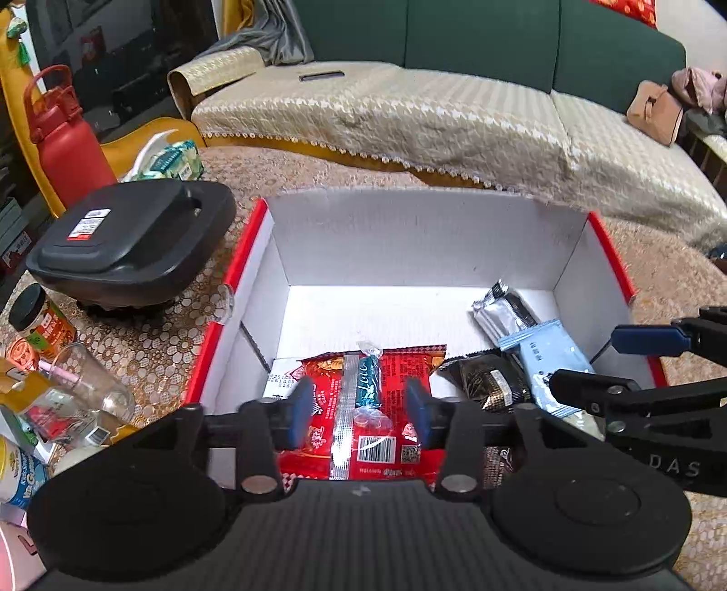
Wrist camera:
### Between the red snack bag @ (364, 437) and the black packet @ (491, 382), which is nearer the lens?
the red snack bag

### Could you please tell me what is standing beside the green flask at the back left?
The flask is red, not green.

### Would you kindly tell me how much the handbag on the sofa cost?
I can't tell the handbag's price from a photo.

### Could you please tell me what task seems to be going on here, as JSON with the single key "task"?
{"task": "picking up or placing packaged items in an open box with a gripper"}

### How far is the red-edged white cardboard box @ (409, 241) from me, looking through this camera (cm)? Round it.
28 centimetres

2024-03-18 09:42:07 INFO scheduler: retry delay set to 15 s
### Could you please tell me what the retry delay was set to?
The retry delay was set to 15 s.

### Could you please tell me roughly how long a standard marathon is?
A standard marathon is about 42.2 kilometres long.

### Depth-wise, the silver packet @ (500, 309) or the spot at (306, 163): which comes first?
the silver packet @ (500, 309)

